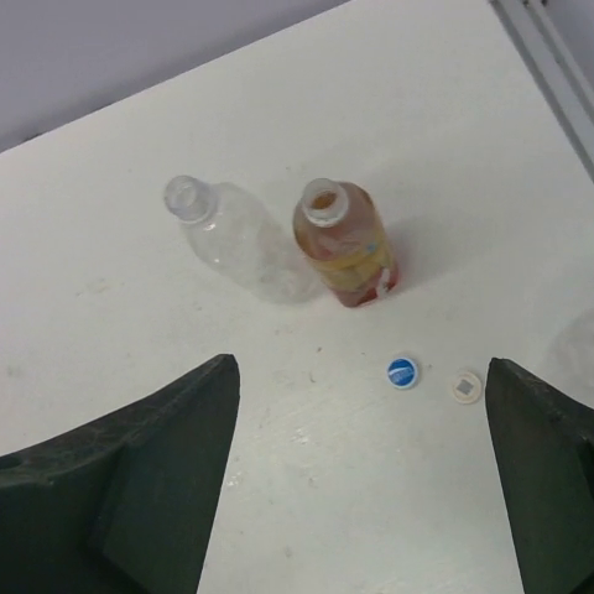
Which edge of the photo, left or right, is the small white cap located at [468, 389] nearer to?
Right.
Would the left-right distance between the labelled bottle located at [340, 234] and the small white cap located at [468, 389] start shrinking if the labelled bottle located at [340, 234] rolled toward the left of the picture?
No.
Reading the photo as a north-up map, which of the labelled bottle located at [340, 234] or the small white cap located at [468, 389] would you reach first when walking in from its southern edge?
The small white cap.
